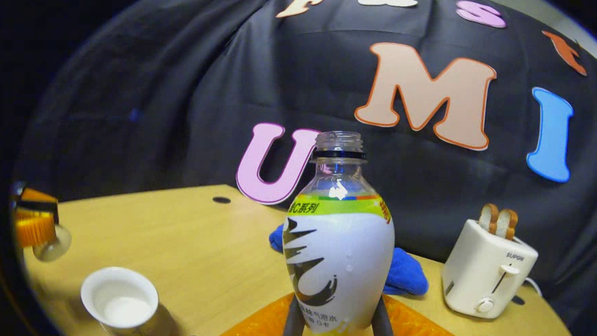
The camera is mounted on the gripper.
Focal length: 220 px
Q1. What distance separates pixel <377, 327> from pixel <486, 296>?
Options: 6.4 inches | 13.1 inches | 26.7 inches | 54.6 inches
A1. 13.1 inches

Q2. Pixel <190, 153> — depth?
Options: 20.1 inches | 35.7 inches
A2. 35.7 inches

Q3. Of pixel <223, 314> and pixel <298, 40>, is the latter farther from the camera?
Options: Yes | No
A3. Yes

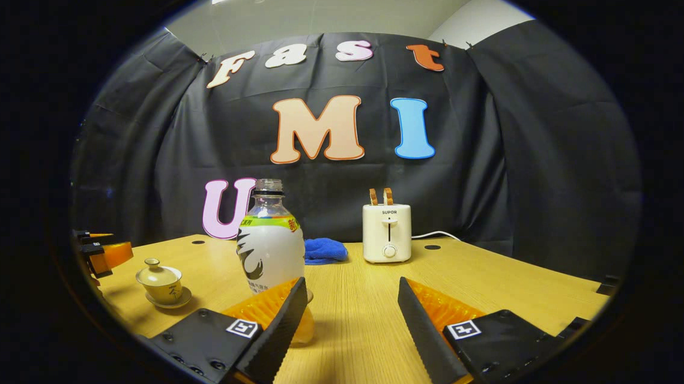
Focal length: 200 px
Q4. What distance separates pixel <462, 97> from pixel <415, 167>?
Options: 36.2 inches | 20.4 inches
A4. 20.4 inches

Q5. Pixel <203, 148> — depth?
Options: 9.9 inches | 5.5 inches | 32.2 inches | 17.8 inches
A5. 32.2 inches

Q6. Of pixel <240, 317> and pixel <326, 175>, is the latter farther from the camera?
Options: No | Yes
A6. Yes

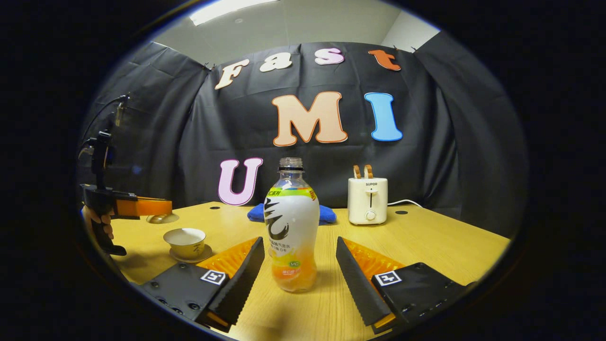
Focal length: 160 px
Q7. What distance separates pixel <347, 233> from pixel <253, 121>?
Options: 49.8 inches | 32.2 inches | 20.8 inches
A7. 32.2 inches

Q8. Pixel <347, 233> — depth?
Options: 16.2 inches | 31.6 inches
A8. 16.2 inches

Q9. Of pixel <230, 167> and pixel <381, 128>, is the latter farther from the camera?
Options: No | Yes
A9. No

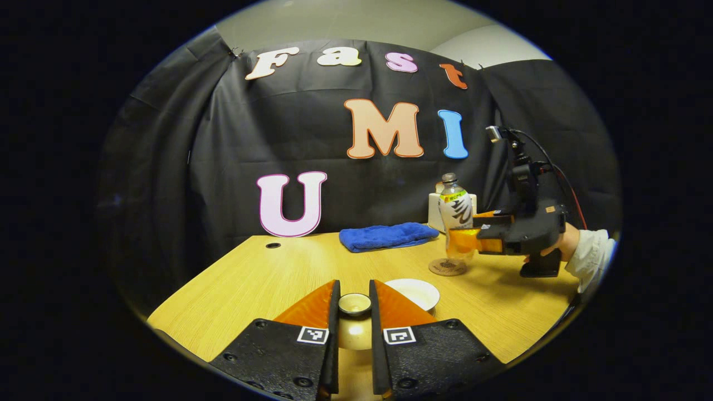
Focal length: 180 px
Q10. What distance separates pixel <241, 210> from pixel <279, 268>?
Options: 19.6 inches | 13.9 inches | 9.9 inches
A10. 19.6 inches

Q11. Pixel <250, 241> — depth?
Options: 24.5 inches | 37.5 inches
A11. 24.5 inches

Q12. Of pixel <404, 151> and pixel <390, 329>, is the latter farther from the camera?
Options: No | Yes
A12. No

